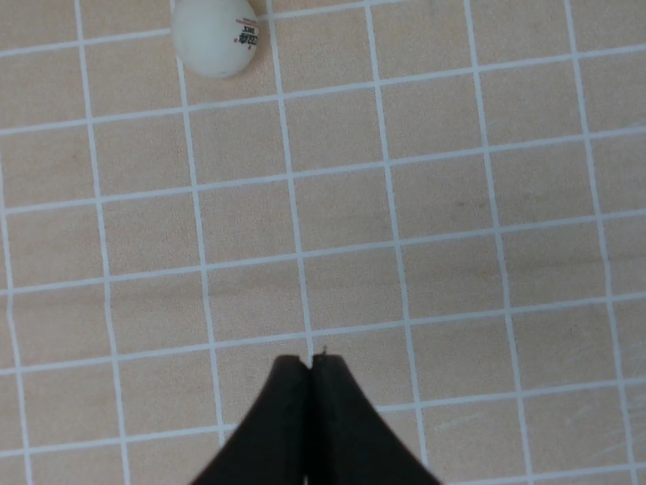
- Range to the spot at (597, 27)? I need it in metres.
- 0.305m
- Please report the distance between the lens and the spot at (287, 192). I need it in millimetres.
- 298mm
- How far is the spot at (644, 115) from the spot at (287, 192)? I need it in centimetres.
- 17.6cm
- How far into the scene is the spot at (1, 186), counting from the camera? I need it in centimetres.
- 29.6cm
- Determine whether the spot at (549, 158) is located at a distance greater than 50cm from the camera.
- No
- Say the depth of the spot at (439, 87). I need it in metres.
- 0.302m
